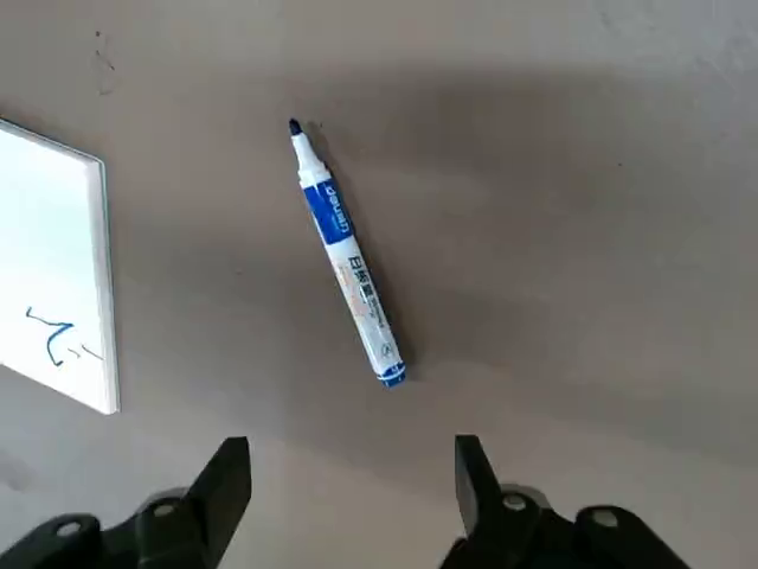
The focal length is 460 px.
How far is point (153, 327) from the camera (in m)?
0.31
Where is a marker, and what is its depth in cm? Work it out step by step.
Position in the image: (348, 267)
Edge pixels: (293, 119), (396, 384)
Apparent size = √((396 − 293)² + (384 − 119)²) = 284 px
Physical size ≈ 13.6 cm
Depth = focal length × physical size / apparent size = 460 × 13.6 / 284 = 22.0 cm
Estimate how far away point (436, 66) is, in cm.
17.9
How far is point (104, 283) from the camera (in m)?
0.31
